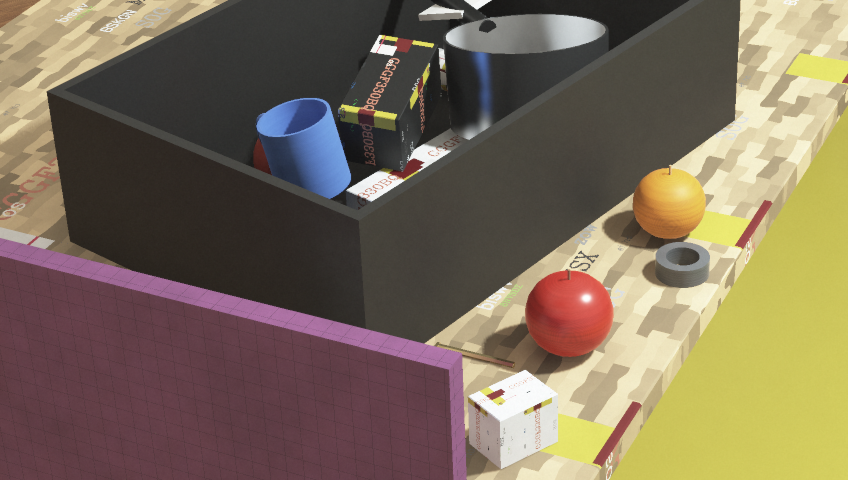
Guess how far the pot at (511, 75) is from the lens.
~2.0 m
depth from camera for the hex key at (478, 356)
~1.8 m
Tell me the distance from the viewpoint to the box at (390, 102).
~2.0 m
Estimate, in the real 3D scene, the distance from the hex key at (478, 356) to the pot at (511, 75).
~0.3 m
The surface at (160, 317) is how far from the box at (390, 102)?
~0.6 m
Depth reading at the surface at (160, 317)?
~1.4 m
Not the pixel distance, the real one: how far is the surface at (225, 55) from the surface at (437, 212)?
~0.4 m
